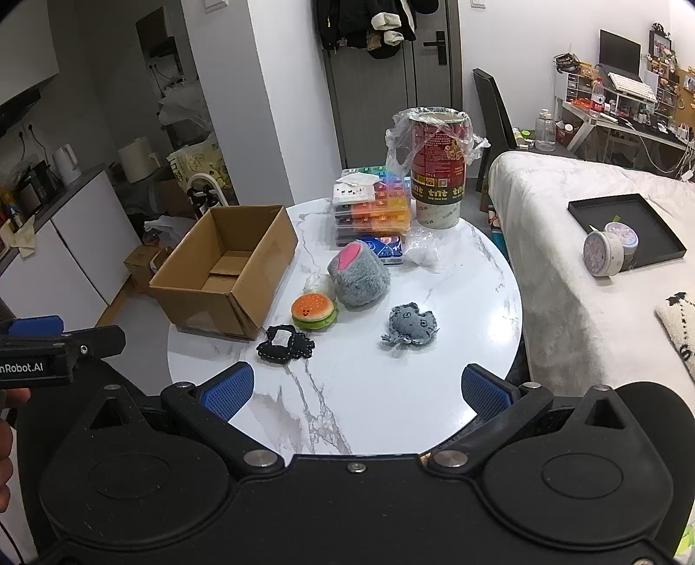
The scene depth at the surface at (478, 267) is 19.2 inches.
Relative to the camera, the surface at (190, 275) sits at a depth of 19.2 inches.
The distance between the camera and the surface at (352, 155) comes out to 79.0 inches.
The surface at (459, 180) sits 19.9 inches from the camera.
Seen from the camera, the surface at (172, 67) lies at a depth of 83.9 inches.
Along the camera's viewing axis, the surface at (346, 96) is 67.3 inches out.
A string stretched from the surface at (459, 180) to the surface at (303, 206) would measure 13.3 inches.
From where the picture was taken, the surface at (303, 206) is about 26.9 inches away.
